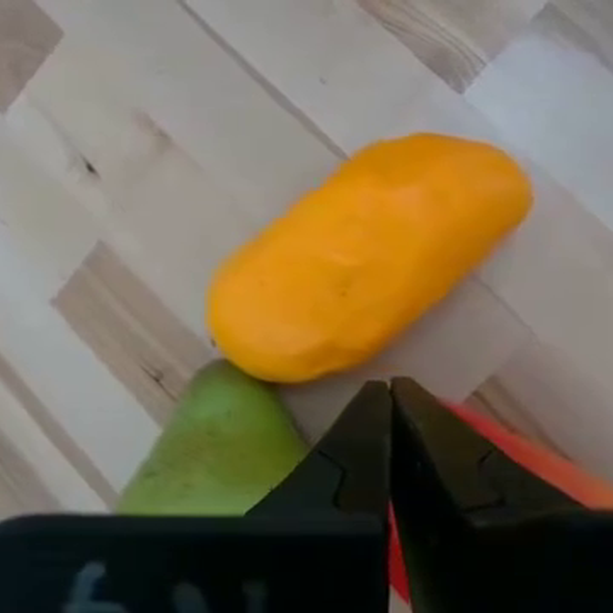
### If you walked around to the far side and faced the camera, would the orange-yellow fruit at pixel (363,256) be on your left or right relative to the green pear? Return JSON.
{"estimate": "left"}

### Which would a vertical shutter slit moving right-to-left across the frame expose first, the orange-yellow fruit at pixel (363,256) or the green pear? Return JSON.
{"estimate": "the orange-yellow fruit"}

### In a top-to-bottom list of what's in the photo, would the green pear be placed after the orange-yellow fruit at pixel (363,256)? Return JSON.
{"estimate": "yes"}

